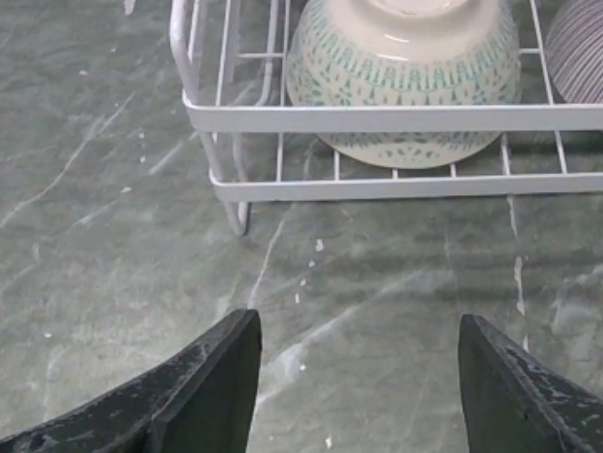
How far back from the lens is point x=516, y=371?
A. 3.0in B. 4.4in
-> B
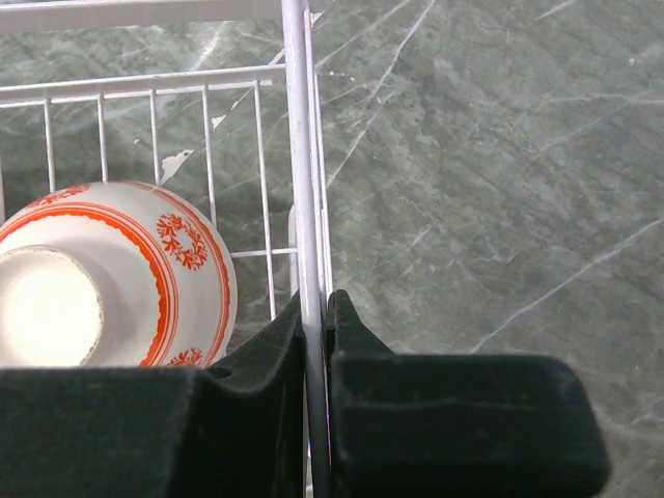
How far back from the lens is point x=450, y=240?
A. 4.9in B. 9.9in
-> B
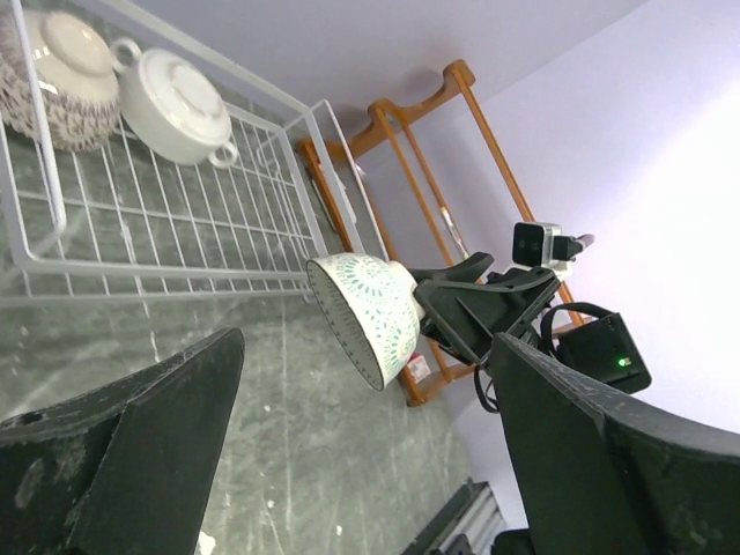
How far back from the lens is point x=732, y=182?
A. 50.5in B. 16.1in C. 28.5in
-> C
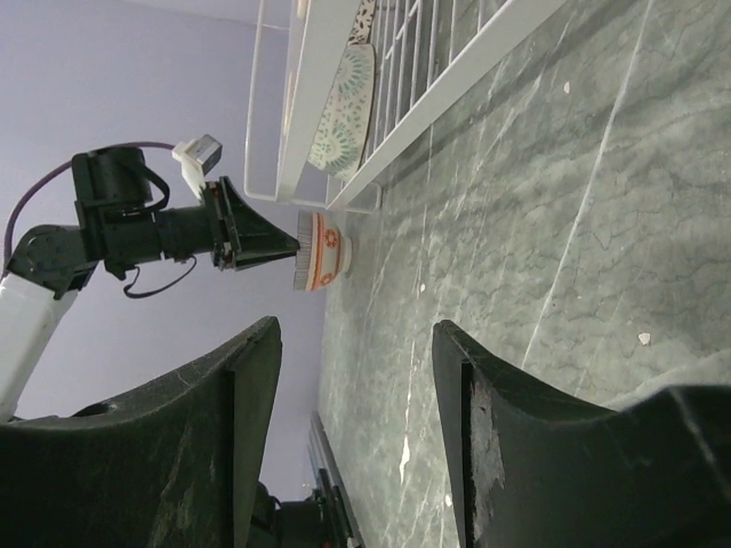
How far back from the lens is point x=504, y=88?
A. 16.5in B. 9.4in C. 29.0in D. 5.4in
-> B
